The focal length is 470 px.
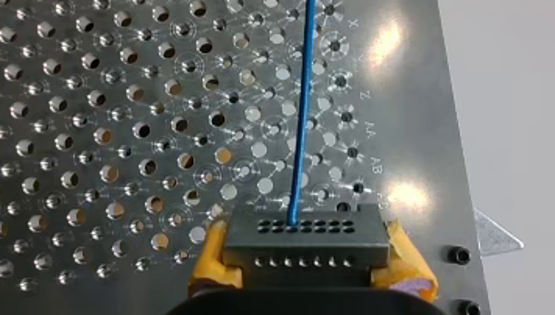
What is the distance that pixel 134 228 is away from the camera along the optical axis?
9.89 inches

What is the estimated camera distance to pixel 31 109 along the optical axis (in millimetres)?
253

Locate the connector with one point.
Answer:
[304,236]

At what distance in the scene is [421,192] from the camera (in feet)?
0.85

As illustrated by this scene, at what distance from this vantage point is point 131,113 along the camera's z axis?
0.26 meters

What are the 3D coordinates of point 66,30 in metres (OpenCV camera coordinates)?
(-0.112, -0.067, 0.257)

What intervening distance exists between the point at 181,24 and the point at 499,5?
0.19m

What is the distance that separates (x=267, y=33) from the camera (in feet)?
0.85

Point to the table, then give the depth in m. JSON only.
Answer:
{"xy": [81, 130], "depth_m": 0.254}

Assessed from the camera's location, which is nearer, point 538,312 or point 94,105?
point 94,105

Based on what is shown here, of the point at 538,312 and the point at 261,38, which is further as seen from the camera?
the point at 538,312

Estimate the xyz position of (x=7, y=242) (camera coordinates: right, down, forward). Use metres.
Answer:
(-0.140, 0.044, 0.249)

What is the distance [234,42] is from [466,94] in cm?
14.4

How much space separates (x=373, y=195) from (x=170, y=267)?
116 millimetres

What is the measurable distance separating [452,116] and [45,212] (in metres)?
0.23

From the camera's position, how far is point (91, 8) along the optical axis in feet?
0.85

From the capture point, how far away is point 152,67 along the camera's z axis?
0.26 m

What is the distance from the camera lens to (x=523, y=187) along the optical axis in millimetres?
284
